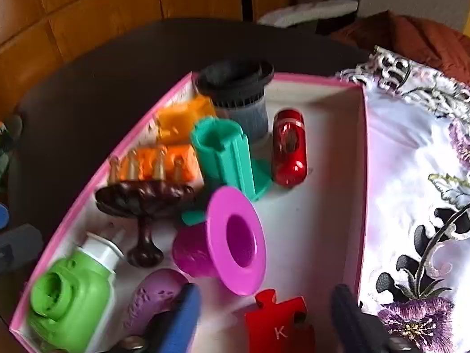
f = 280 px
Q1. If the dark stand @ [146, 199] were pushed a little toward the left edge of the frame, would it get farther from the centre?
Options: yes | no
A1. yes

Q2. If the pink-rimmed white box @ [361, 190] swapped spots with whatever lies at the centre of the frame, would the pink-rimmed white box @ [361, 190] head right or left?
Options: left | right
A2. left

